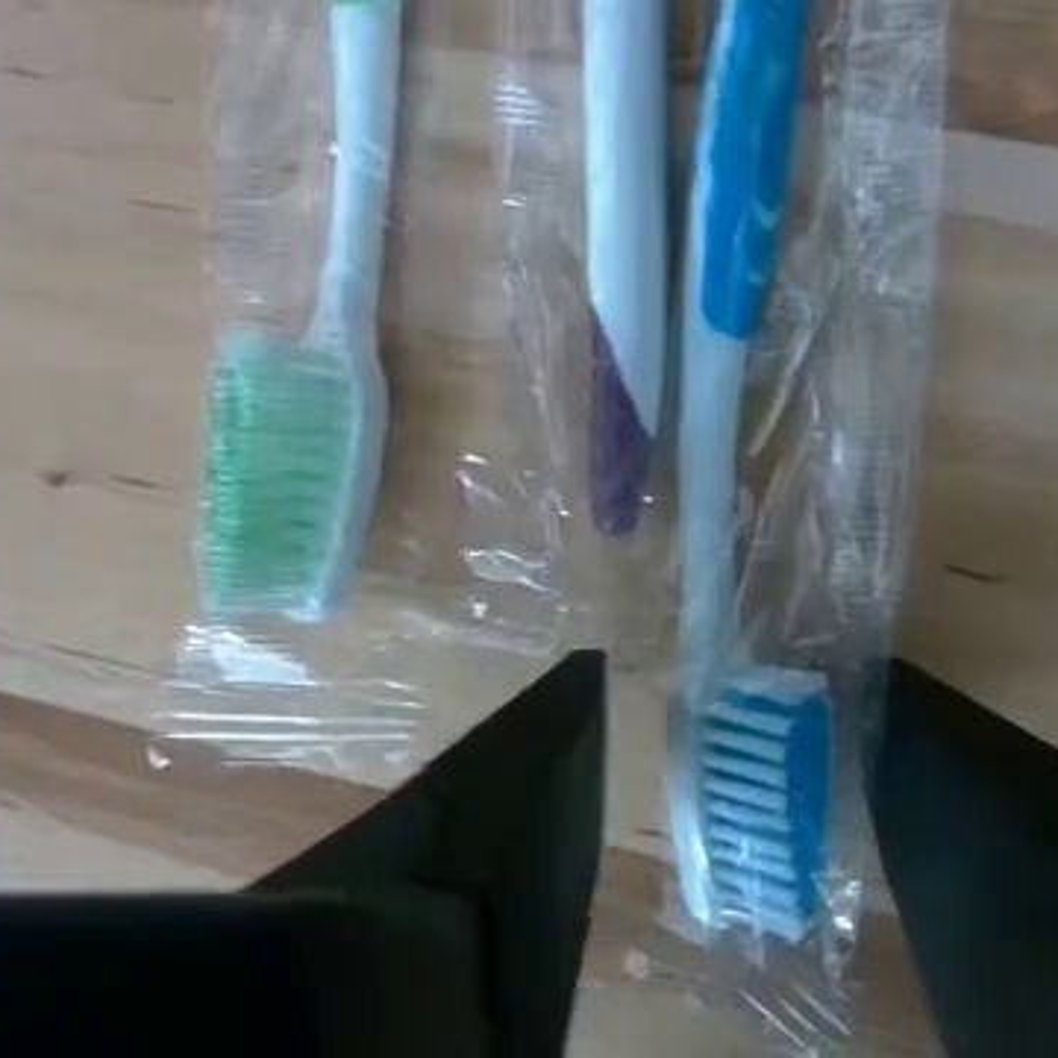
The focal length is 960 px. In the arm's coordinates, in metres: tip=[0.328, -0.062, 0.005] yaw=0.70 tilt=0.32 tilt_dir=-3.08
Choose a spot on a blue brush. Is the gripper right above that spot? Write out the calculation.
Blue brush: at (753, 809)
Spot straight below the gripper: (761, 703)
Gap right in the picture ~ 0.001 m
Gap up in the picture ~ -0.006 m
Picture right, in the arm's axes = (cos(yaw), sin(yaw)) = (cos(0.70), sin(0.70)) = (0.765, 0.644)
Picture up, in the arm's axes = (-sin(yaw), cos(yaw)) = (-0.644, 0.765)
Move = gap right * picture right + gap up * picture up = 0.001 * (0.765, 0.644) + (-0.006) * (-0.644, 0.765) = (0.005, -0.004) m
Target = tip + move = (0.328, -0.062) + (0.005, -0.004) = (0.333, -0.066) m
Distance to move = sqrt(0.005**2 + (-0.004)**2) = 0.006 m
Lined up (within 0.02 m)? 0.006 < 0.02, so yes
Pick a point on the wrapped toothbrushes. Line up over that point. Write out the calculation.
Wrapped toothbrushes: at (727, 412)
Spot straight below the gripper: (761, 703)
Gap right in the picture ~ -0.004 m
Gap up in the picture ~ 0.033 m
Picture right, in the arm's axes = (cos(yaw), sin(yaw)) = (cos(0.70), sin(0.70)) = (0.765, 0.644)
Picture up, in the arm's axes = (-sin(yaw), cos(yaw)) = (-0.644, 0.765)
Move = gap right * picture right + gap up * picture up = -0.004 * (0.765, 0.644) + 0.033 * (-0.644, 0.765) = (-0.024, 0.023) m
Target = tip + move = (0.328, -0.062) + (-0.024, 0.023) = (0.304, -0.039) m
Distance to move = sqrt((-0.024)**2 + 0.023**2) = 0.033 m
Lined up before moving (within 0.02 m)? 0.033 >= 0.02, so no
